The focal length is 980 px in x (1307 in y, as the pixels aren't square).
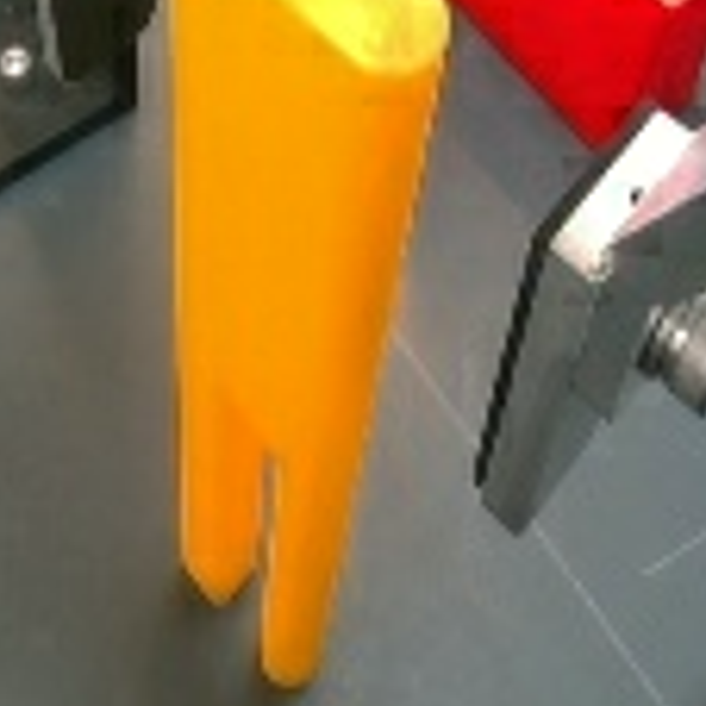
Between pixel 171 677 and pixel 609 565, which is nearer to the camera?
pixel 171 677

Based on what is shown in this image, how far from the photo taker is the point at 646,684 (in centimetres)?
25.0

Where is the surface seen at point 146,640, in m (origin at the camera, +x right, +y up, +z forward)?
(-0.051, -0.053, 0.236)

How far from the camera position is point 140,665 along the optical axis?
0.763 ft

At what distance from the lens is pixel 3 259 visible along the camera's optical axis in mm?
279

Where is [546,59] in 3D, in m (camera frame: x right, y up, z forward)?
(0.062, 0.072, 0.331)

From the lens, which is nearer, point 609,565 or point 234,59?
point 234,59

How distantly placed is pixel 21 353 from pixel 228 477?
0.299 feet

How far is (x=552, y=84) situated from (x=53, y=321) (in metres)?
0.17

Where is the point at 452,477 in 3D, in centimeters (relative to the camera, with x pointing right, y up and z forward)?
(2.6, -2.6, 26.8)

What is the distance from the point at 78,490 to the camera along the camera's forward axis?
0.25m

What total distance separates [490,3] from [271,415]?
0.671 ft

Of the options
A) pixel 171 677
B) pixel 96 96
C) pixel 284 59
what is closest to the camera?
pixel 284 59

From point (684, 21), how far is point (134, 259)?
169 millimetres

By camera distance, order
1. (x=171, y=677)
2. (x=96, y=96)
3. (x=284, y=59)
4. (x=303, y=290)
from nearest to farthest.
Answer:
(x=284, y=59) → (x=303, y=290) → (x=171, y=677) → (x=96, y=96)

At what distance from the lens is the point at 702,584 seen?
0.27 metres

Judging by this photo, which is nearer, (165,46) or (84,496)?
(84,496)

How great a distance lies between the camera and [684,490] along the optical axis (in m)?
0.28

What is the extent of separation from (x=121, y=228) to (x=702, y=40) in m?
0.18

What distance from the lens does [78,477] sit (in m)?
0.25

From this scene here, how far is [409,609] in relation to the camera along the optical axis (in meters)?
0.25

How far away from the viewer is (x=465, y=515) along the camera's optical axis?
0.867ft

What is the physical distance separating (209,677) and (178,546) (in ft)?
0.09
